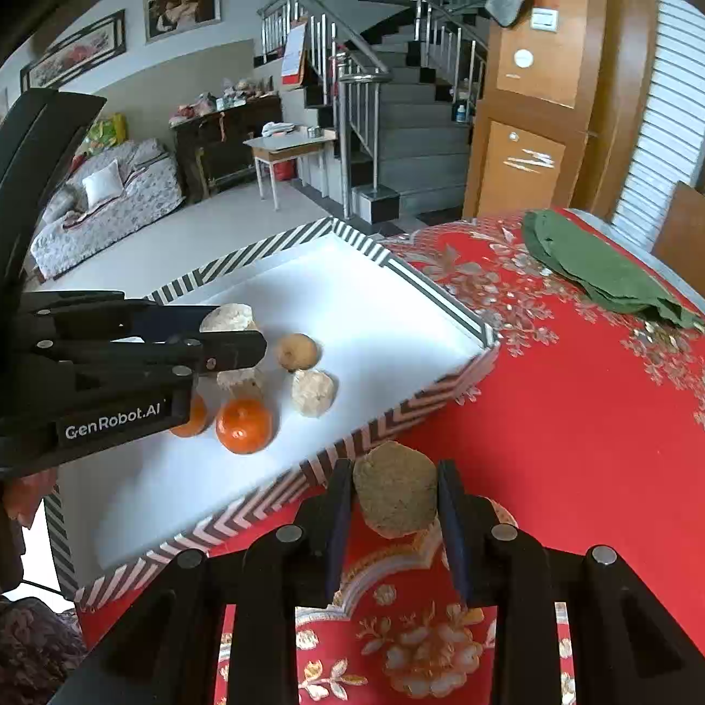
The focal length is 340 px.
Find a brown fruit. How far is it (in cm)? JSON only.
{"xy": [394, 496], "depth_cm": 10.8}
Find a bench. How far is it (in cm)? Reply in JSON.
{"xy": [603, 433], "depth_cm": 20.9}
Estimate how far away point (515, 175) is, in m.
0.867
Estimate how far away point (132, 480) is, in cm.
17.5
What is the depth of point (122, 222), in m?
1.973
